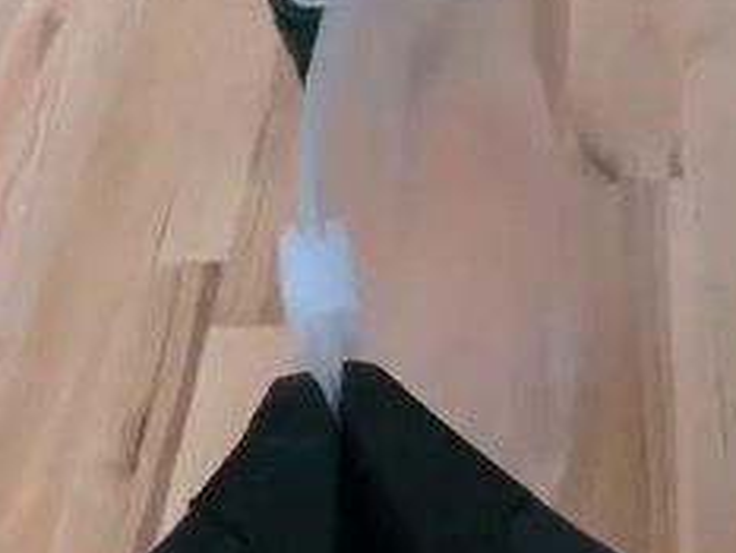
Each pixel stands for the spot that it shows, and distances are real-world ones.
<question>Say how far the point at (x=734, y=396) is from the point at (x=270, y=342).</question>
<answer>6.4 in.</answer>
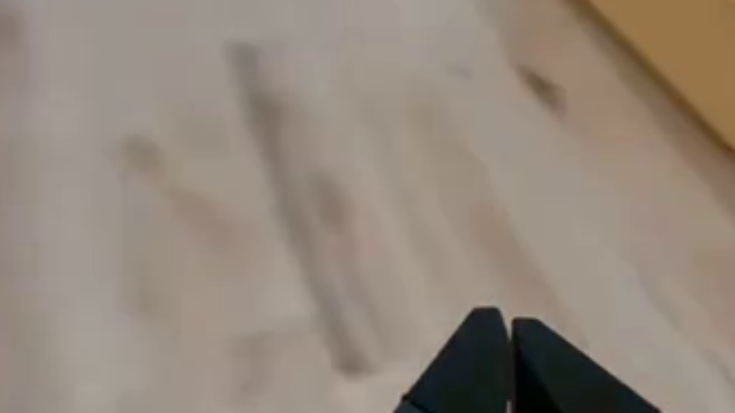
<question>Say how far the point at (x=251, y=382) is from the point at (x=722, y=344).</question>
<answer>6.9 in.</answer>
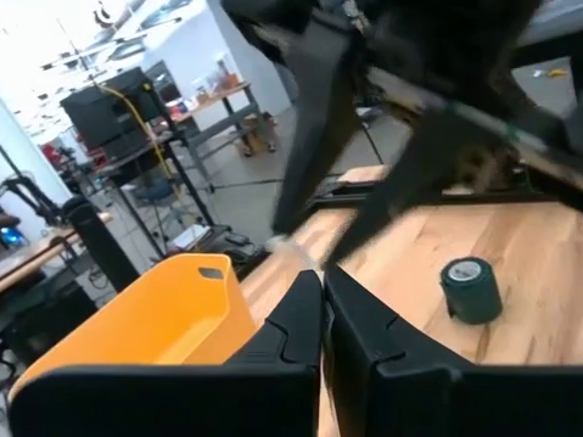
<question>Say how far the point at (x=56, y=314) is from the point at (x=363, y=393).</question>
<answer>100.8 in.</answer>
